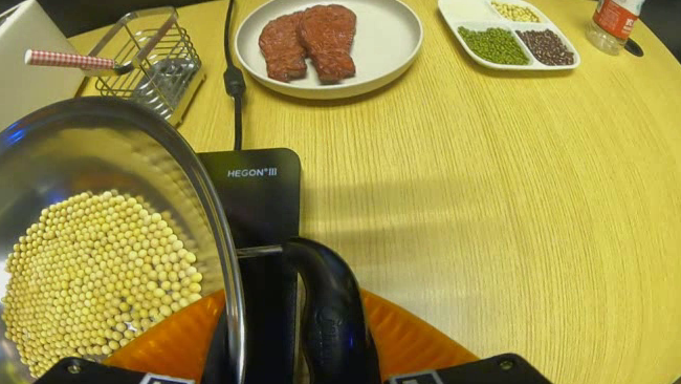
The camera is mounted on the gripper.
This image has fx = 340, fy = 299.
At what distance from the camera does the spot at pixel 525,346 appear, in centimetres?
19.2 centimeters

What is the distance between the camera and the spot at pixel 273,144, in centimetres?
27.9 centimeters

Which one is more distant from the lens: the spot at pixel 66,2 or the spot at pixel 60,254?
the spot at pixel 66,2

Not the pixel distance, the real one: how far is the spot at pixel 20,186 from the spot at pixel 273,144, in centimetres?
21.7 centimeters

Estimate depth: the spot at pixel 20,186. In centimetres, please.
16.6 centimeters

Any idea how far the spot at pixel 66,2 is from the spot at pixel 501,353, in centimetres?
70.1 centimeters

